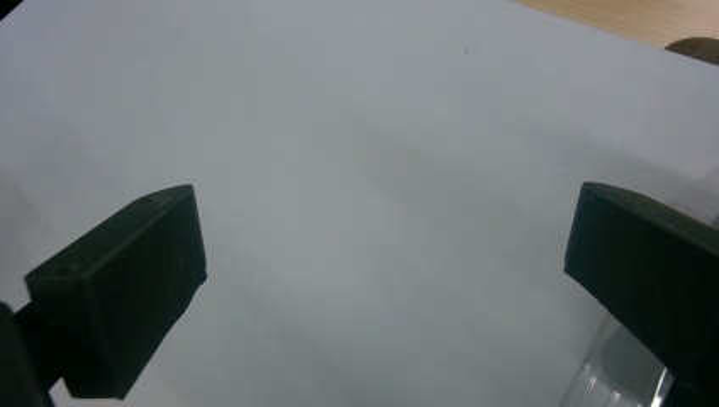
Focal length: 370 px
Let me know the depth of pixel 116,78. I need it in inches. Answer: 12.0
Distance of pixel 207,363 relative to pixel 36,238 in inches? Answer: 6.6
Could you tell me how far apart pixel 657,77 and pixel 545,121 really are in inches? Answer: 2.7
